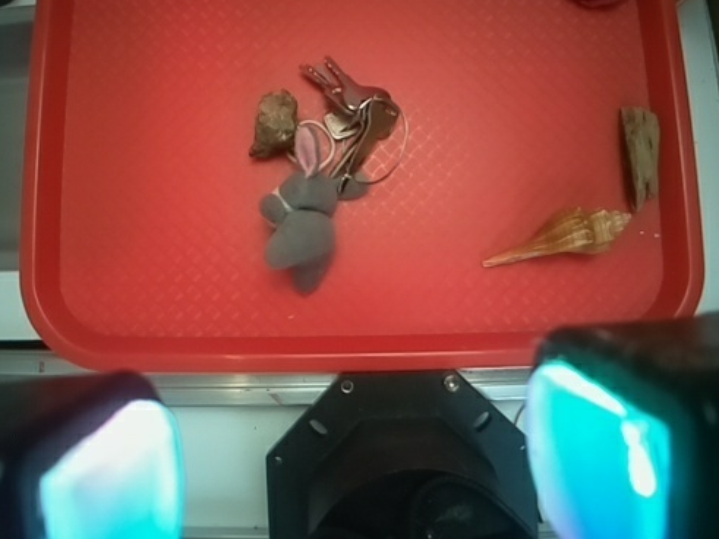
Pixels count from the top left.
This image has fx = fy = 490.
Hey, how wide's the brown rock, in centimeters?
2.3 centimeters

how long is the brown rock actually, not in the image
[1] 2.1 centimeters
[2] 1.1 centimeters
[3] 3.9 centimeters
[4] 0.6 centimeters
[3] 3.9 centimeters

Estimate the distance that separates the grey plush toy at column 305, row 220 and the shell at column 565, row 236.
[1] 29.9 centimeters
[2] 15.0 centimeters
[2] 15.0 centimeters

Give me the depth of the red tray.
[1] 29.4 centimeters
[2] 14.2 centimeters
[1] 29.4 centimeters

